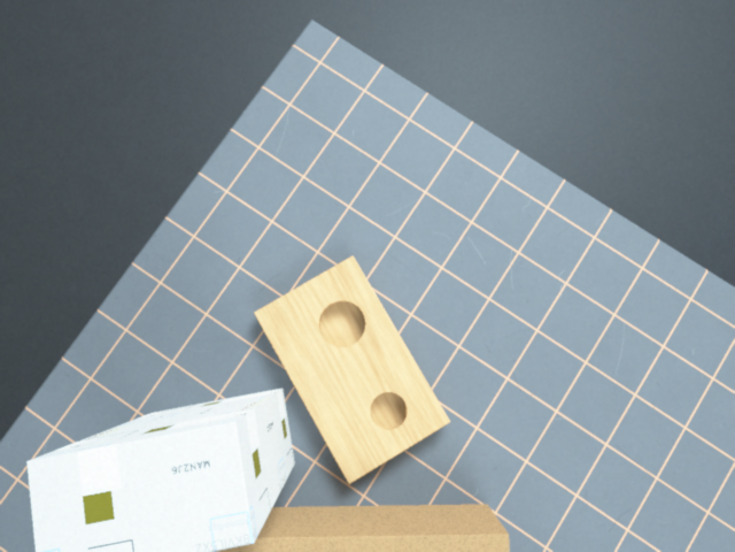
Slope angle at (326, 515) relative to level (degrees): 90
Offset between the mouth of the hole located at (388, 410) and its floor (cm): 1.2
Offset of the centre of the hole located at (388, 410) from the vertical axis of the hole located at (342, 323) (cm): 6.8
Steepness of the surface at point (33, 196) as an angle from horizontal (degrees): 0
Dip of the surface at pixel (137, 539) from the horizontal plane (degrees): 0
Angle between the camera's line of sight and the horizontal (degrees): 83
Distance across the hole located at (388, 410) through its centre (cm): 2.6
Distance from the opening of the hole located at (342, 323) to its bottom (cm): 1.2
